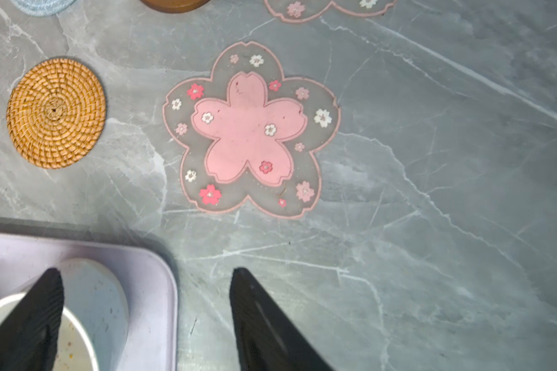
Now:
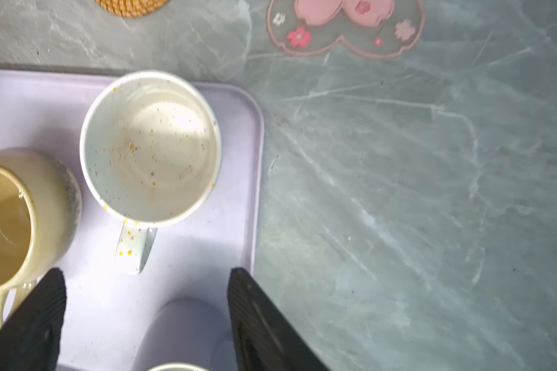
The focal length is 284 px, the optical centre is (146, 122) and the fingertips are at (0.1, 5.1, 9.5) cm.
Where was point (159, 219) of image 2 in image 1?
out of view
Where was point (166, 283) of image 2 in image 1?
out of view
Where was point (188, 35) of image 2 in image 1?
[107, 187]
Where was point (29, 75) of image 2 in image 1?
out of view
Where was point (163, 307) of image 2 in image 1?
out of view
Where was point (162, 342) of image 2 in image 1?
out of view
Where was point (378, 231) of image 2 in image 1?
out of view
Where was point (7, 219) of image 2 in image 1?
out of view
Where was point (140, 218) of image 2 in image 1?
out of view
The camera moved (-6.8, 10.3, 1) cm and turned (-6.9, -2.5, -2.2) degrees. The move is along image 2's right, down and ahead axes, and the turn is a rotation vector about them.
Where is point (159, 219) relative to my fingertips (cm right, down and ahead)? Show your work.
In image 1: out of view, so can't triangulate
Depth ≈ 17.4 cm
Right of the camera ≈ 0.8 cm
Down from the camera ≈ 5.5 cm
From the fingertips = (right, down, depth) − fingertips = (0.8, 5.5, 17.4) − (0.1, 5.1, 9.5) = (0.7, 0.4, 7.9) cm
Between the fingers? no
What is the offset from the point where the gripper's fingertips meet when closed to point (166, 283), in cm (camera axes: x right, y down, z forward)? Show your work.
In image 1: out of view, so can't triangulate
Depth ≈ 26.0 cm
Right of the camera ≈ 1.9 cm
Down from the camera ≈ 13.7 cm
From the fingertips = (right, down, depth) − fingertips = (1.9, 13.7, 26.0) − (0.1, 5.1, 9.5) = (1.8, 8.6, 16.5) cm
Between the fingers? no
